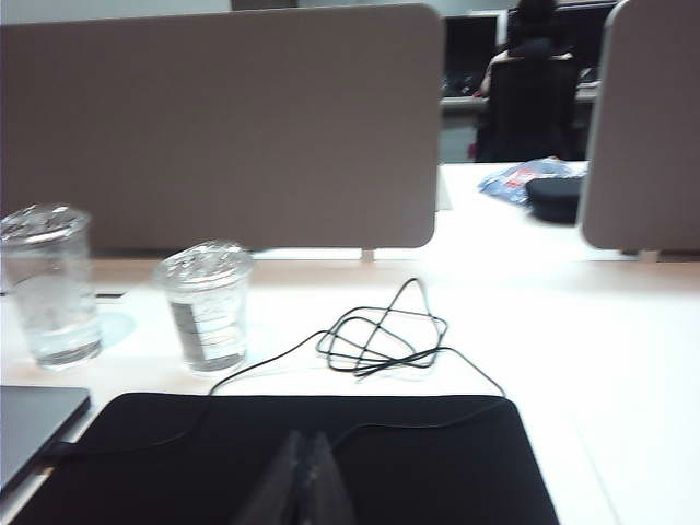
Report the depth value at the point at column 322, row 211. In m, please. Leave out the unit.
0.729

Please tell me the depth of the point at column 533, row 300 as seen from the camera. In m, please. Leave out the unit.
0.618

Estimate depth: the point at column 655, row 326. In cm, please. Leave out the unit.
54.9

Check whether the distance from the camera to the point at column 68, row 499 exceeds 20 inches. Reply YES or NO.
NO

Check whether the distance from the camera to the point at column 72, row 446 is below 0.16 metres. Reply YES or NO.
NO

